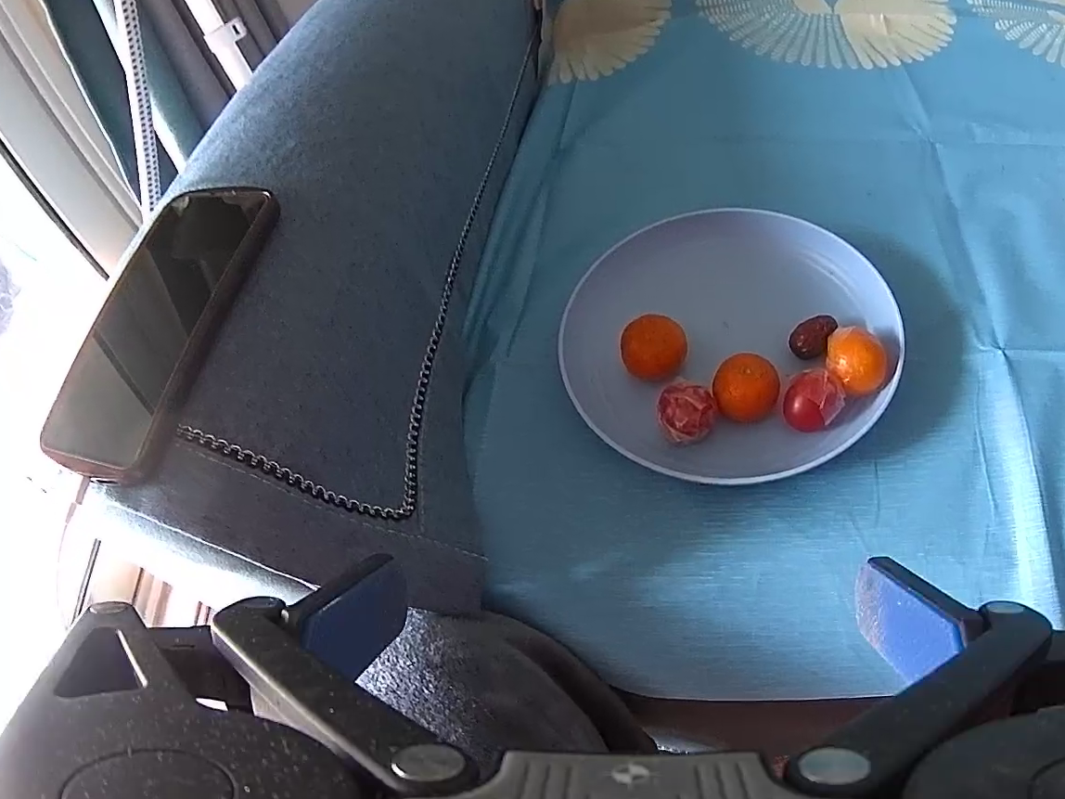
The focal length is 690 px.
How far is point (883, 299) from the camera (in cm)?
38.5
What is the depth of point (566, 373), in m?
0.381
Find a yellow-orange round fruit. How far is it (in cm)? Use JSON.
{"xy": [746, 384], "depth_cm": 36.1}
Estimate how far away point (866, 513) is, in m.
0.339
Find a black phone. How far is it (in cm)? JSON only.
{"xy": [133, 372], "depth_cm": 24.4}
